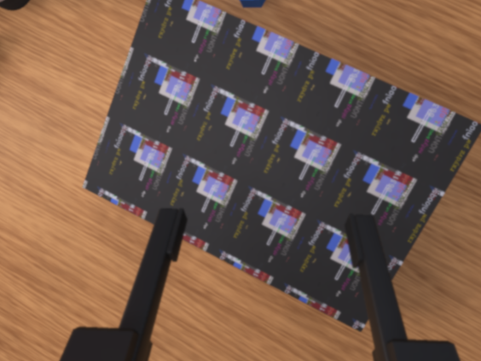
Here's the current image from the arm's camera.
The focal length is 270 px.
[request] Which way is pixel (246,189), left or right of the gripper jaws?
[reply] left
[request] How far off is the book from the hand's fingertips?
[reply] 7.6 centimeters
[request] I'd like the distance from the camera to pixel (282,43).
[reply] 18.4 centimeters
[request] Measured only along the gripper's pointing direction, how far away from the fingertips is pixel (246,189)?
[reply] 5.3 centimeters
